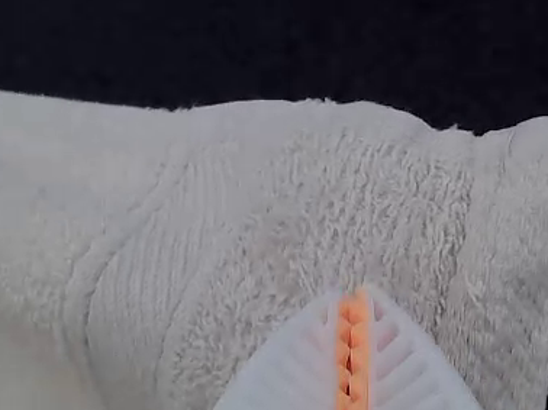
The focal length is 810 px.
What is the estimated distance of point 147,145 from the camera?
0.717ft

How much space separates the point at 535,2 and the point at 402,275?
12.5 centimetres

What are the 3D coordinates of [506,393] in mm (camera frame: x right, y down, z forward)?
(50, 41, 164)

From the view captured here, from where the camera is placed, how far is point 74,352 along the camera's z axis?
19.4 cm

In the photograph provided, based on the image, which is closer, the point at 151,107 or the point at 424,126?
the point at 424,126

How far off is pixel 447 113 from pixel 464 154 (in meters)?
0.055

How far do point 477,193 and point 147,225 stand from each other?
8.3 centimetres

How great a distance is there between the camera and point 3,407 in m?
0.196

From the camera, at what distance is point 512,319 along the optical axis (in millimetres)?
163

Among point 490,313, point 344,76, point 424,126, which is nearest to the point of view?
point 490,313

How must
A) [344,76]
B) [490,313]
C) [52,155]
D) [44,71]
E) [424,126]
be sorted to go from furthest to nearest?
[44,71], [344,76], [52,155], [424,126], [490,313]

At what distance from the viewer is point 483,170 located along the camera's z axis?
0.591 ft

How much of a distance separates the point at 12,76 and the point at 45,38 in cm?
2.1

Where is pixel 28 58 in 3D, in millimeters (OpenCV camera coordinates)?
(-104, -60, 317)

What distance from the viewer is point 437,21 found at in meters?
0.255

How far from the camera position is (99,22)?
311mm

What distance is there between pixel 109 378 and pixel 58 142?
0.078m

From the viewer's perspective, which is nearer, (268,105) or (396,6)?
(268,105)

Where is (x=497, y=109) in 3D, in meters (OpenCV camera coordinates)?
(0.067, -0.028, 0.231)

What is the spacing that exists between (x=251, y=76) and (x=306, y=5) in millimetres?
34

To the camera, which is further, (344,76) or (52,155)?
(344,76)

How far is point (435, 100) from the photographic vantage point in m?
0.240

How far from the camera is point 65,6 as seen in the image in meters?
0.325
